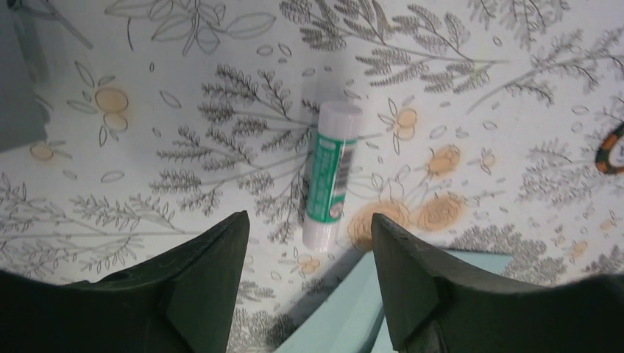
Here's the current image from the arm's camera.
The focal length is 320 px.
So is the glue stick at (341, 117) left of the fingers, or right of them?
Looks like right.
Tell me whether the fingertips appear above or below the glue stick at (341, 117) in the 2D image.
In the 2D image, the fingertips are below the glue stick at (341, 117).
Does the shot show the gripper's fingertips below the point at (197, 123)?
Yes.
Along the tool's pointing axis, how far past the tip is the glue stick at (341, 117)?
Something like 1.1 in.
